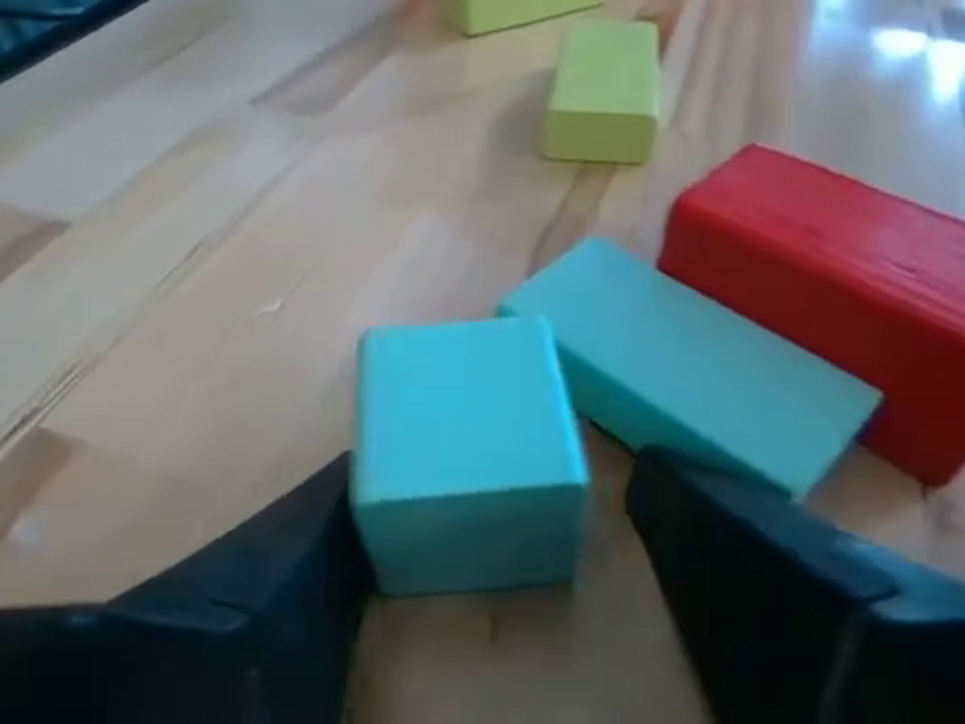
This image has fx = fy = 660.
[INFO] the teal bar @ <688, 393> depth: 9.6 cm
[INFO] the teal bar @ <688, 393> longest dimension: 5.2 cm
[INFO] distance from the red bar @ <873, 304> to the teal cube @ <469, 461>: 6.2 cm
